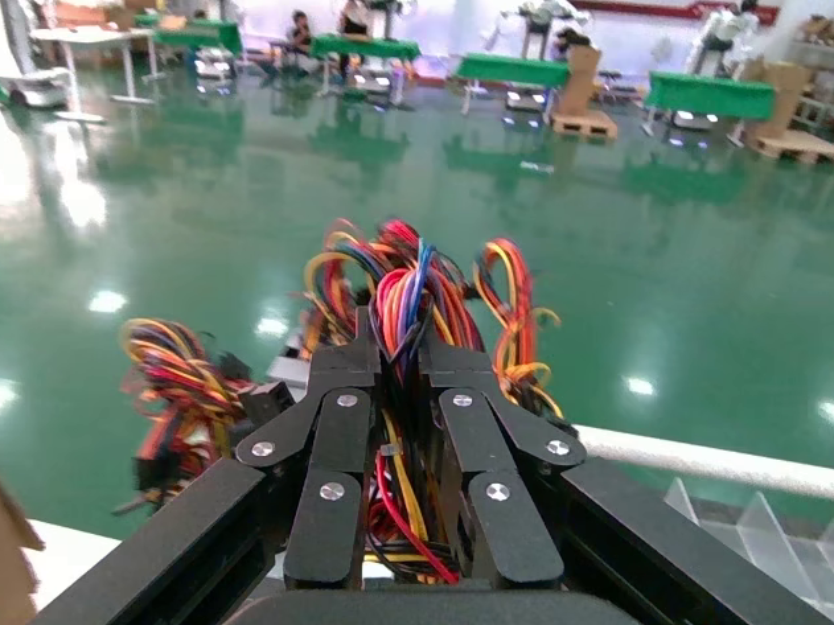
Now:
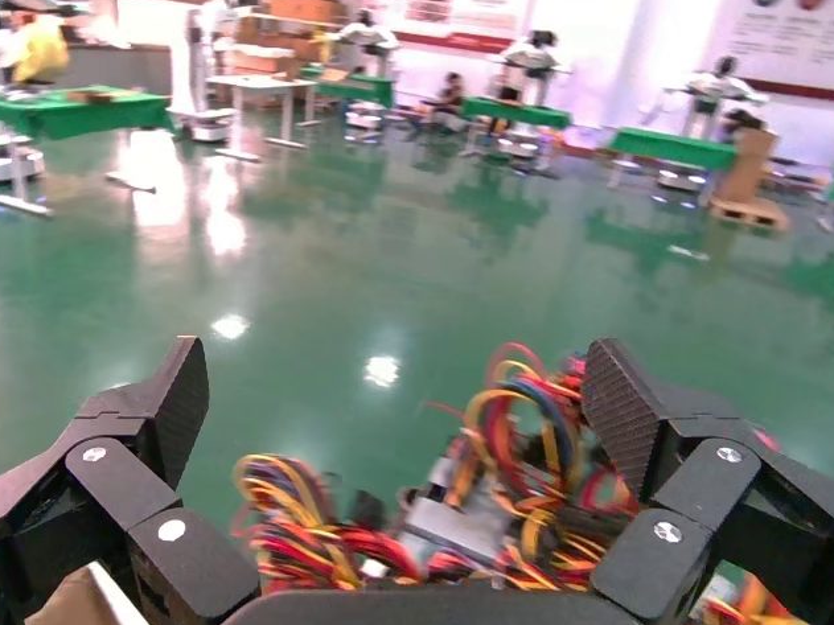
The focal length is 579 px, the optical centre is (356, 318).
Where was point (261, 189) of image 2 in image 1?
[113, 152]
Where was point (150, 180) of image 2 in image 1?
out of view
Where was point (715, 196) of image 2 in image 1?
[555, 111]
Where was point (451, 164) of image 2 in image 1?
[310, 106]
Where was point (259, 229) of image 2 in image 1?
[119, 194]
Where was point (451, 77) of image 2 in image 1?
[297, 15]
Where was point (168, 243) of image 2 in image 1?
[19, 220]
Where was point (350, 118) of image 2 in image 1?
[199, 67]
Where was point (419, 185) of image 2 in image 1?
[281, 131]
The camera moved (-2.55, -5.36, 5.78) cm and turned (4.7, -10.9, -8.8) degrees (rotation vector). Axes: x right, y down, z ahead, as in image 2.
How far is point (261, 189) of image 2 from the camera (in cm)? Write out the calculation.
Same point in image 1: (113, 152)
Lens distortion: small
Without the rotation = (113, 152) rotated by (-4.7, 10.9, 8.8) degrees = (260, 185)
Disparity in y = 185 - 189 = -4 px, too small to triangulate
Depth by eye: about 456.2 cm
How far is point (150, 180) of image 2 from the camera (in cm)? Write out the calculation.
Same point in image 1: out of view, so can't triangulate
Depth by eye: about 438.0 cm
